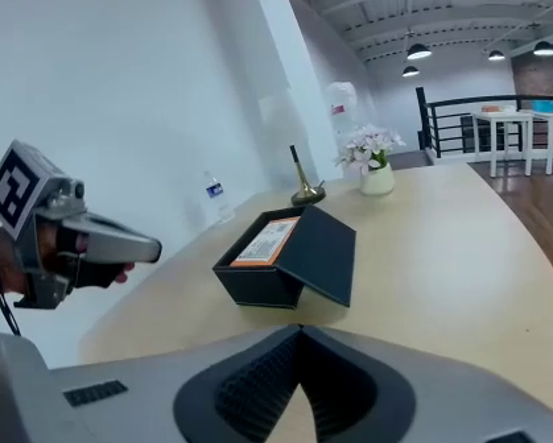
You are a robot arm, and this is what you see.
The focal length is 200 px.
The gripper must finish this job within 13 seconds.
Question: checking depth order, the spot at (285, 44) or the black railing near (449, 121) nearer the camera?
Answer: The spot at (285, 44) is nearer the lens.

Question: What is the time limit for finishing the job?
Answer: 13 seconds

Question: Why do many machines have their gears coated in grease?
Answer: Grease reduces friction and wear between the gear teeth.

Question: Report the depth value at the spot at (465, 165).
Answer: Somewhere near 20.0 inches.

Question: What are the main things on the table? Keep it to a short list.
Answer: Open dark box, flowers in a vase, brass-coloured stand with a pen, plastic bottle

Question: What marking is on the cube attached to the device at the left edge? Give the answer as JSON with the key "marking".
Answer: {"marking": "black and white square tag pattern"}

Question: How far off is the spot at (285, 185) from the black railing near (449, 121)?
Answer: 154.2 inches or so.

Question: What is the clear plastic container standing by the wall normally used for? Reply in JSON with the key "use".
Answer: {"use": "holding drinking water"}

